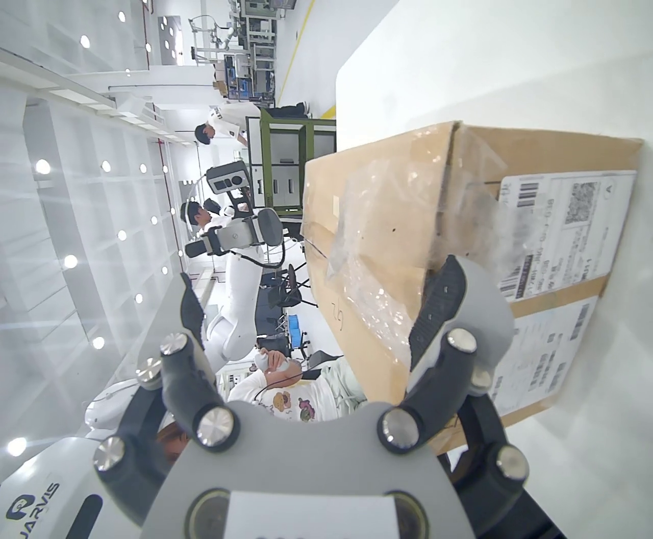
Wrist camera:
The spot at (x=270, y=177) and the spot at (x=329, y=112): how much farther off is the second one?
53.4 centimetres.
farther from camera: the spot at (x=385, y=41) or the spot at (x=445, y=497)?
The spot at (x=385, y=41).
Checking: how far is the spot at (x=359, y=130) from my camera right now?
52.5 centimetres.
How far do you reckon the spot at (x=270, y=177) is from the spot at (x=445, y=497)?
197.1 centimetres.
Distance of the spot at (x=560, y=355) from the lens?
17.6 centimetres.
